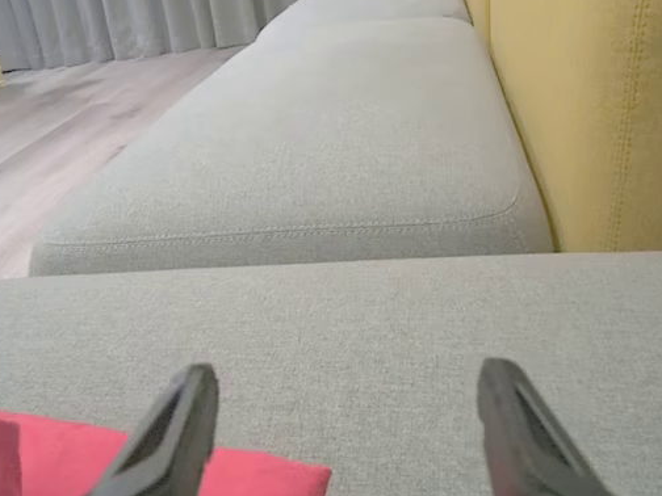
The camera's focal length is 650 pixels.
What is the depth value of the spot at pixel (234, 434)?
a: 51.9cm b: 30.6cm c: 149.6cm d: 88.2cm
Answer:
b
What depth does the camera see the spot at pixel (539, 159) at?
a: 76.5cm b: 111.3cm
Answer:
a
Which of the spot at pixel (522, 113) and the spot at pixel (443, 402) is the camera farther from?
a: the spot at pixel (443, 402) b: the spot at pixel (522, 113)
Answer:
b
